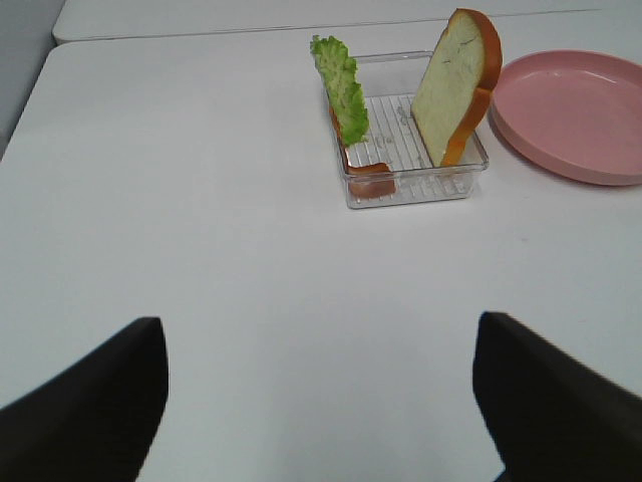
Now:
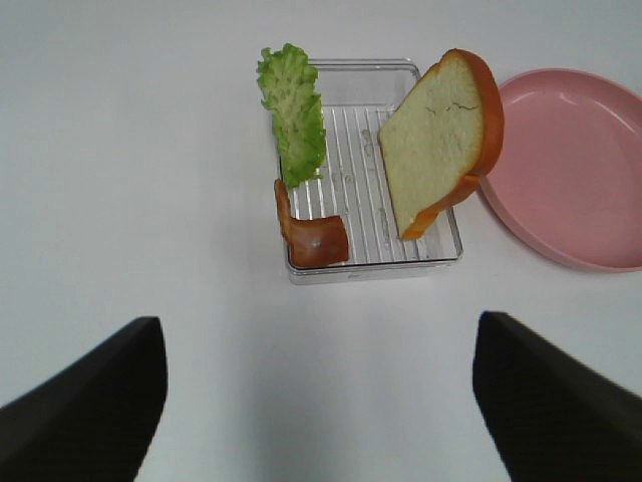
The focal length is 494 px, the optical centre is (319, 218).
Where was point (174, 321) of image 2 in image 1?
[256, 237]
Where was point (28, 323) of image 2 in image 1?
[145, 241]
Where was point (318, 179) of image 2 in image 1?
[364, 142]
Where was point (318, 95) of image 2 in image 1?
[359, 84]
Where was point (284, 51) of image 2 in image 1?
[329, 40]
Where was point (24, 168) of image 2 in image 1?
[141, 148]
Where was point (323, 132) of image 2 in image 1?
[365, 111]
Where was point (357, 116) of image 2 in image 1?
[392, 101]
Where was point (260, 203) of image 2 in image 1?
[319, 159]
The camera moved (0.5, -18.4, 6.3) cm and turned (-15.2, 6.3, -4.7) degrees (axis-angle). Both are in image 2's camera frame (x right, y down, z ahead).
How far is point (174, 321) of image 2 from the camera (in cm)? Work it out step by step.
Match in image 1: (256, 237)
Lens distortion: small
Corrected for the turn = (256, 237) rotated by (15.2, -6.3, 4.7) degrees = (201, 95)
Shift in y = 95 − 321 = -226 px
Pixels from centre = 95 − 218 = -123 px
Depth = (focal length × move down − pixels from centre × move ahead) ÷ shift = (494 × (-18.4) − (-123) × 6.3) ÷ (-226) = (-9089.6 − (-774.9)) ÷ (-226) = -8314.7 ÷ (-226) = 36.8 cm
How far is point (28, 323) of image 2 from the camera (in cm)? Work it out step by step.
Match in image 1: (145, 241)
Lens distortion: small
Corrected for the turn = (145, 241) rotated by (15.2, -6.3, 4.7) degrees = (79, 88)
Shift in y = 88 − 323 = -235 px
Pixels from centre = 88 − 218 = -130 px
Depth = (focal length × move down − pixels from centre × move ahead) ÷ shift = (494 × (-18.4) − (-130) × 6.3) ÷ (-235) = (-9089.6 − (-819)) ÷ (-235) = -8270.6 ÷ (-235) = 35.2 cm
